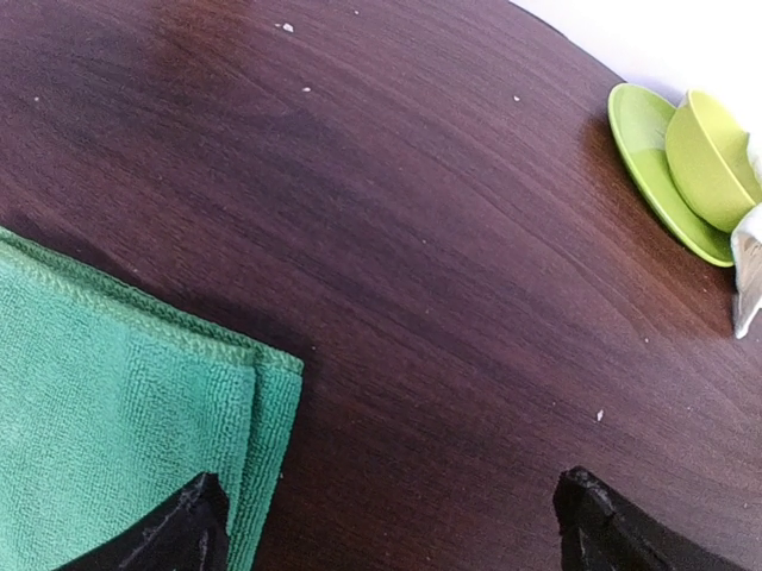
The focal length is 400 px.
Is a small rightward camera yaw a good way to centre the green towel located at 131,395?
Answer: no
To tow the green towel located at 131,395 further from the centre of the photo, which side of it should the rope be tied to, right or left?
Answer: left
